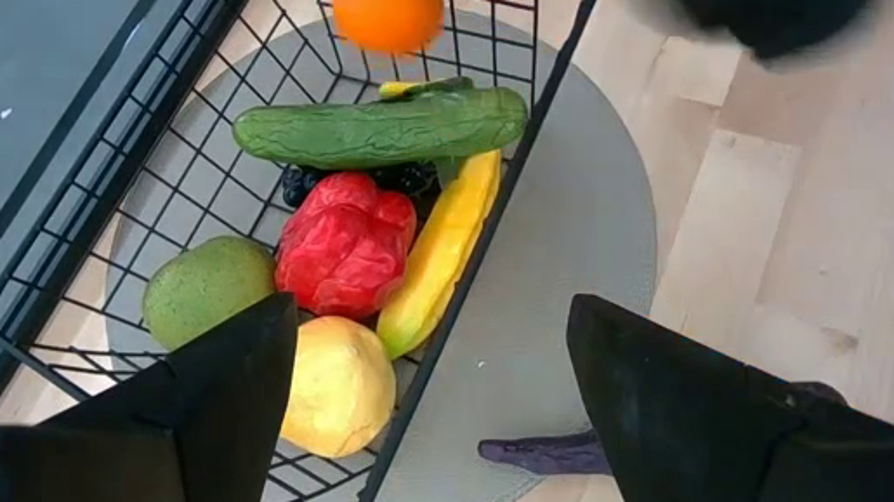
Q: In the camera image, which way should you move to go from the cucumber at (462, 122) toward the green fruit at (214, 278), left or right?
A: Left
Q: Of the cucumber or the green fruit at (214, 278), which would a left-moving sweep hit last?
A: The green fruit
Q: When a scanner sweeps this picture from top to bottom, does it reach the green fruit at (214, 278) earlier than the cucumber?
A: No
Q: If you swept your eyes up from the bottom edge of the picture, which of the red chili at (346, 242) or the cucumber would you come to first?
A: The red chili
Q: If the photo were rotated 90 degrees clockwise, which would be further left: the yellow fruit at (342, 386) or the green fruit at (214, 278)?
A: The yellow fruit
